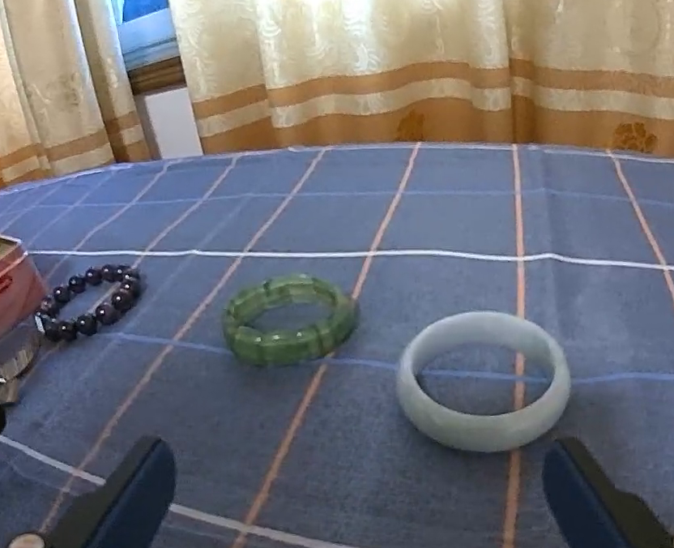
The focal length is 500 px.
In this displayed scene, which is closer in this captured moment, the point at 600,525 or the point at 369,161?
the point at 600,525

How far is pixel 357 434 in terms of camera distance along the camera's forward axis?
191mm

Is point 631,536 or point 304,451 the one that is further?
point 304,451

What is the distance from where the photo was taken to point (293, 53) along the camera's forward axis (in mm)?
737

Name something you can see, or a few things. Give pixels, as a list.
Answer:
- green segmented bracelet (287, 342)
- pale jade bangle (483, 430)

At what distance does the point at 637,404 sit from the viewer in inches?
6.87

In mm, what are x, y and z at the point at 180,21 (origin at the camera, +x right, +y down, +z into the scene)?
(-272, -439, 751)

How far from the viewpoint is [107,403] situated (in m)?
0.227

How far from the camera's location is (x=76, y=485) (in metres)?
0.183

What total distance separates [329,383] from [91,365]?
14.2cm

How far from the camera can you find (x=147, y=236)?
0.392 m

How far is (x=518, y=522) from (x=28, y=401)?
254 mm

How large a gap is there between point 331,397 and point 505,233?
16.5 centimetres

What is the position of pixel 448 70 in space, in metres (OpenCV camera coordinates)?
(0.182, -0.340, 0.764)

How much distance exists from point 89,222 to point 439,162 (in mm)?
337

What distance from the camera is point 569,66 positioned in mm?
647

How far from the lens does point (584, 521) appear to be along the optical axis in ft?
0.254

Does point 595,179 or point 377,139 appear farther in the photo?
point 377,139
